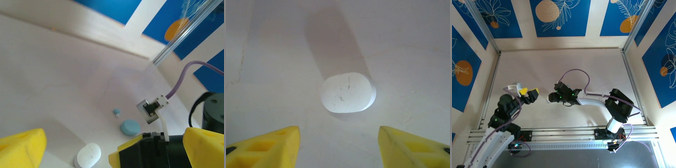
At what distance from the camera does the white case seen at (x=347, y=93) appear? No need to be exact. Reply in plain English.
The picture puts the white case seen at (x=347, y=93) at a depth of 6 inches.

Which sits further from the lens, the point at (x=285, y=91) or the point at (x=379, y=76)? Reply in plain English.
In terms of distance to the camera, between the point at (x=379, y=76) and the point at (x=285, y=91) the larger belongs to the point at (x=285, y=91).

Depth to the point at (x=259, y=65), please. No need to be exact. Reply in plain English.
By my estimate, the point at (x=259, y=65) is 10 inches from the camera.

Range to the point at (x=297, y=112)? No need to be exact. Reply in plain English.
In camera coordinates, the point at (x=297, y=112) has a depth of 8 inches.

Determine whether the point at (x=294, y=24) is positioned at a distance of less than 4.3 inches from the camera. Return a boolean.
False

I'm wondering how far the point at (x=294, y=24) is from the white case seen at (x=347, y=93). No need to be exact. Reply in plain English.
From the white case seen at (x=347, y=93) to the point at (x=294, y=24) it is 6 inches.

